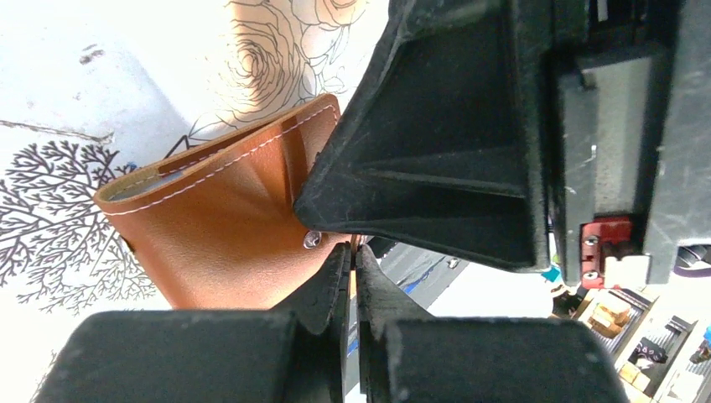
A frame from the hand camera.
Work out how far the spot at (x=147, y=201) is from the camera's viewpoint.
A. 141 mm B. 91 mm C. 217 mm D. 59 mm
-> B. 91 mm
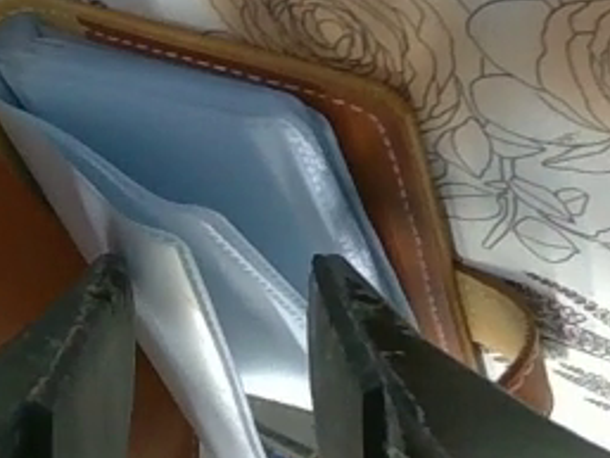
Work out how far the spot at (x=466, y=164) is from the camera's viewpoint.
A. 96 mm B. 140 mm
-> B. 140 mm
